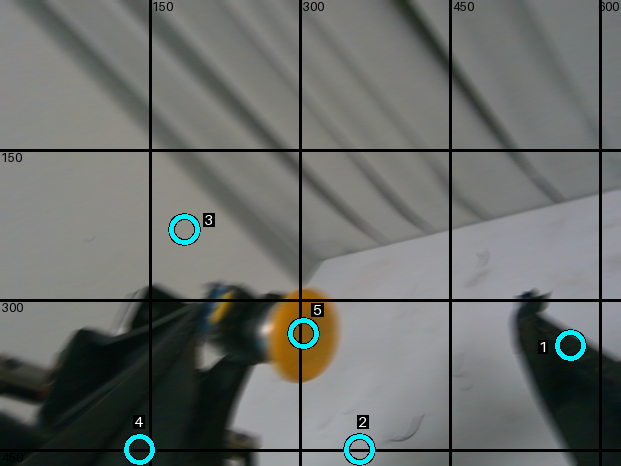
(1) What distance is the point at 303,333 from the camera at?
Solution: about 16.4 cm
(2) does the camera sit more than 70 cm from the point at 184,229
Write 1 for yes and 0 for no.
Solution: 1
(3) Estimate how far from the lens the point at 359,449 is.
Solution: about 46.9 cm
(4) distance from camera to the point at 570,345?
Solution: about 8.3 cm
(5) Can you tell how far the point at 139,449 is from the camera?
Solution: about 7.2 cm
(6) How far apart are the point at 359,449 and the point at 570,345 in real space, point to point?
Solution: about 45.2 cm
